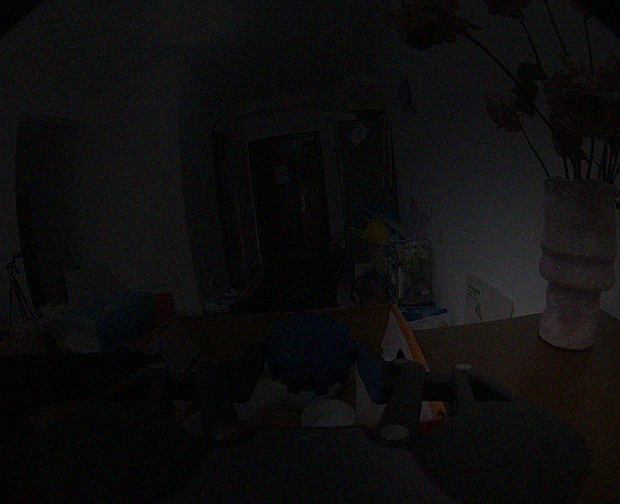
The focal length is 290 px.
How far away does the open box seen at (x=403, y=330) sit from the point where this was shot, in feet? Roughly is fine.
1ft

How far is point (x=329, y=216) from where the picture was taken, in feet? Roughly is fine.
15ft

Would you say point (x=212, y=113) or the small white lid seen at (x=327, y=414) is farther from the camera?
point (x=212, y=113)

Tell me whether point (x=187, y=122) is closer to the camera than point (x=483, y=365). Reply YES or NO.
NO

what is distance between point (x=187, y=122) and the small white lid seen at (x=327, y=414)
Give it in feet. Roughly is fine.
10ft

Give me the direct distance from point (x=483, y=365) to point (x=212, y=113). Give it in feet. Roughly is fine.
12ft

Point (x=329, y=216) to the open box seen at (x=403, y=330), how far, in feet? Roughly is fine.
14ft

